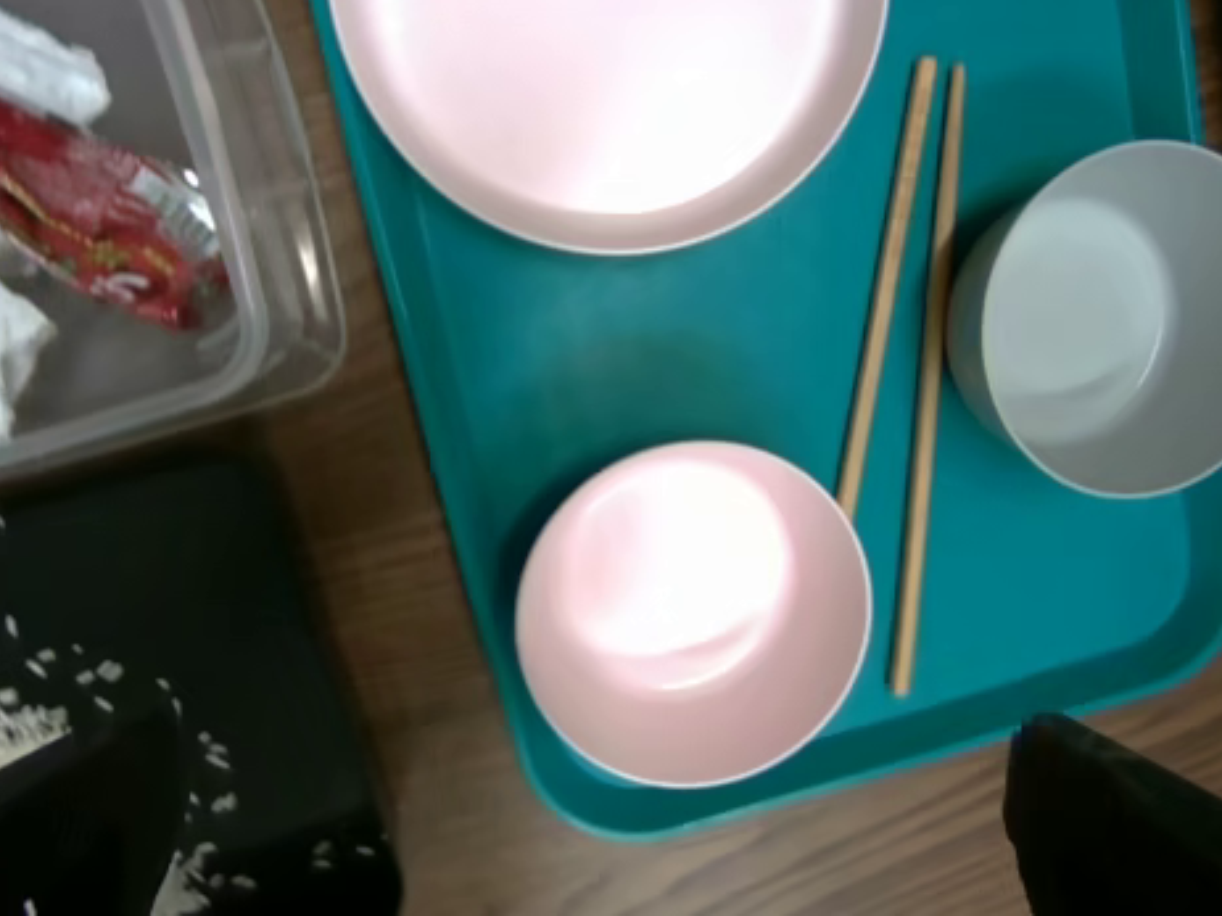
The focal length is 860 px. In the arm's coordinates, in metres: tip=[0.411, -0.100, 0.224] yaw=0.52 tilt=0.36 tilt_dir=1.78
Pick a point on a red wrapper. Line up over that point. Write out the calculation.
Red wrapper: pixel (98, 207)
Spot straight below the gripper: (528, 465)
Gap right in the picture ≈ -0.135 m
Gap up in the picture ≈ 0.086 m
Picture right, in the arm's axes = (cos(yaw), sin(yaw)) = (cos(0.52), sin(0.52)) = (0.868, 0.497)
Picture up, in the arm's axes = (-sin(yaw), cos(yaw)) = (-0.497, 0.868)
Move = gap right · picture right + gap up · picture up = -0.135 · (0.868, 0.497) + 0.086 · (-0.497, 0.868) = (-0.160, 0.008) m
New position = tip + move = (0.411, -0.100) + (-0.160, 0.008) = (0.251, -0.092) m
Length of the move = √((-0.160)² + 0.008²) = 0.160 m
Lined up before the move (within 0.02 m)? 0.160 ≥ 0.02, so no
